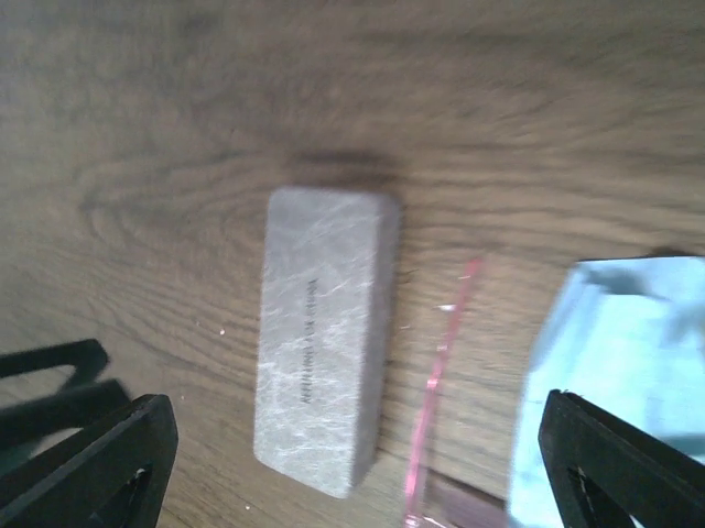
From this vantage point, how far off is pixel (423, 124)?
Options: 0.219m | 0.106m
0.219m
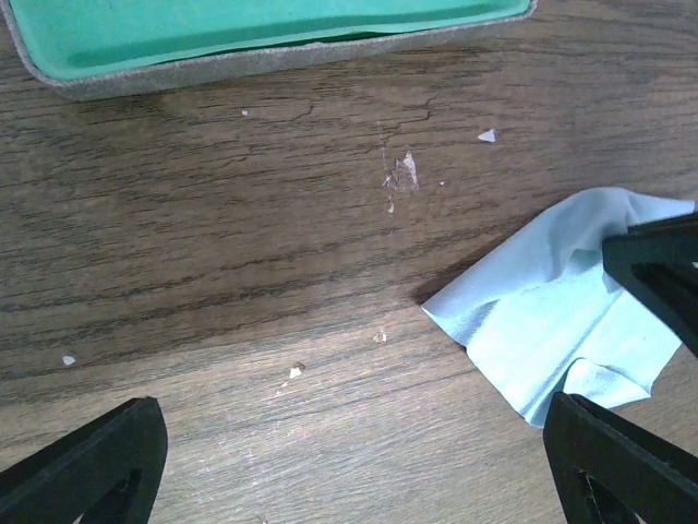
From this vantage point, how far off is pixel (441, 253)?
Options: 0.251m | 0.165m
0.165m
